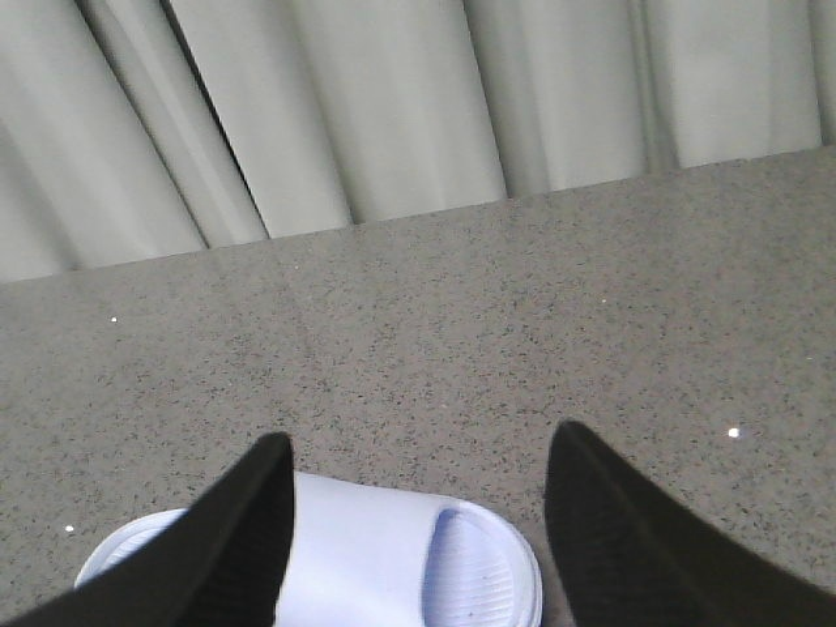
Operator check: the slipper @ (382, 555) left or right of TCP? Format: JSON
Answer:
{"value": "left"}
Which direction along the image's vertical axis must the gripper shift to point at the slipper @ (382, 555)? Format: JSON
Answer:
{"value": "down"}
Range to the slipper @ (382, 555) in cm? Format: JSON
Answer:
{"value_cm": 28.7}
